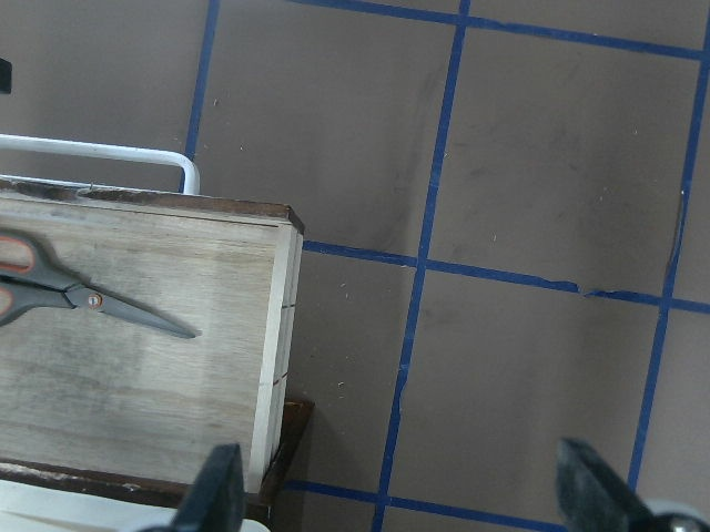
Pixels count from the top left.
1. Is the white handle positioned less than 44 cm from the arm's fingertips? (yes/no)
yes
